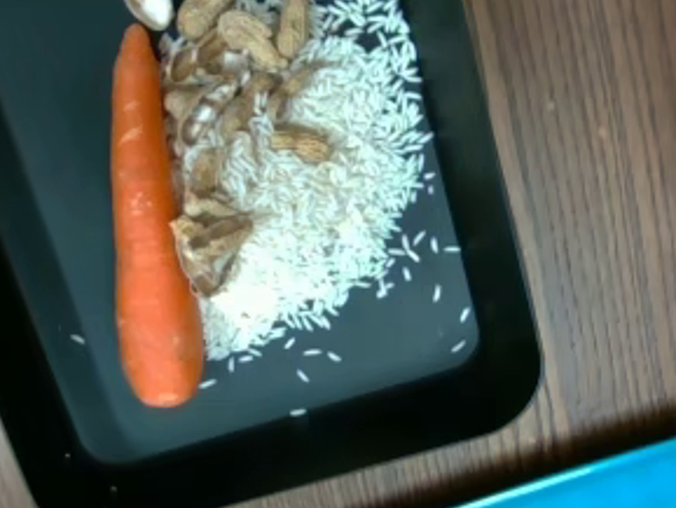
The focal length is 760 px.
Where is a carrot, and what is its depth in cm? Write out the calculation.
Pixel: (157, 319)
Endpoints: (121, 42), (170, 407)
Span in the image = √((170 - 121)² + (407 - 42)²) = 368 px
Physical span ≈ 12.9 cm
Distance = focal length · physical span / span in the image = 760 · 12.9 / 368 = 26.6 cm
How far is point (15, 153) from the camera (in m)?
0.283
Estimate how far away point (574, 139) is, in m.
0.282
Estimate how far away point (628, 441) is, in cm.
31.1
